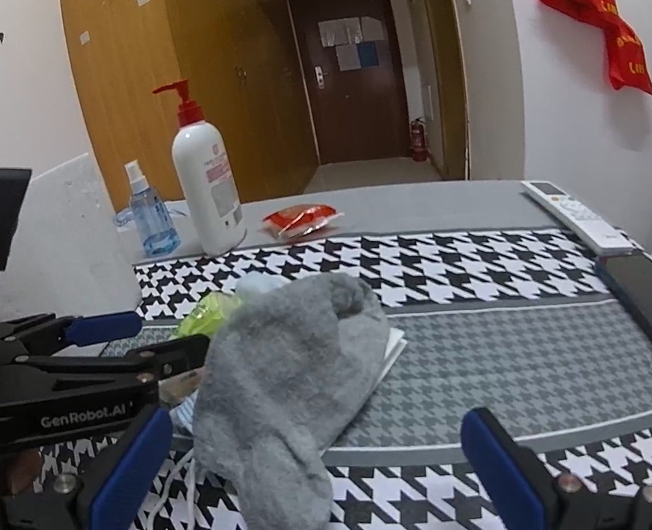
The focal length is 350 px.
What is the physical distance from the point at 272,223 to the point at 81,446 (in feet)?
0.965

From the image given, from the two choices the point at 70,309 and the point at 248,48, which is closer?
the point at 70,309

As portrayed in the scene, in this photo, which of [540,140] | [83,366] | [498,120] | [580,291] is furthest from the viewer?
[498,120]

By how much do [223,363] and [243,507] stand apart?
63mm

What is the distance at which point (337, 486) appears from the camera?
135 millimetres

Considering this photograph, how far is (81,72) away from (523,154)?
1934mm

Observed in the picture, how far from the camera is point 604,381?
14.9cm

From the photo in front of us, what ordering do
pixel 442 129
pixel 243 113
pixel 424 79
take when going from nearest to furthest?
pixel 243 113 → pixel 442 129 → pixel 424 79

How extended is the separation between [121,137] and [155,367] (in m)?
1.612

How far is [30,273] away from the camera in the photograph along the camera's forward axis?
0.615 feet

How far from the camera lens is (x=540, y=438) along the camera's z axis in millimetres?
133

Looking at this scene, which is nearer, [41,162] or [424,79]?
[41,162]

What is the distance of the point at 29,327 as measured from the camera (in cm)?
14.6

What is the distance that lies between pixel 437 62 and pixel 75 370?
2.781 meters

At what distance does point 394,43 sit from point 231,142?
250.6cm

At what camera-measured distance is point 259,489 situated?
11.1cm

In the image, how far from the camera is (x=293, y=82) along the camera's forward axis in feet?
9.911

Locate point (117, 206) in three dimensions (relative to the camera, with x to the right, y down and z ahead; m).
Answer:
(-1.052, -0.327, 1.532)

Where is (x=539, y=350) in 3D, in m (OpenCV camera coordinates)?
(0.134, 0.049, 0.183)

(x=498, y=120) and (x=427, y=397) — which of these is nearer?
(x=427, y=397)

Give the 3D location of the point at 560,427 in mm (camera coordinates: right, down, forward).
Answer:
(123, 79, 135)

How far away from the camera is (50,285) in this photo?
20.6 centimetres

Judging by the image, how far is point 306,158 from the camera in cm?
329.2
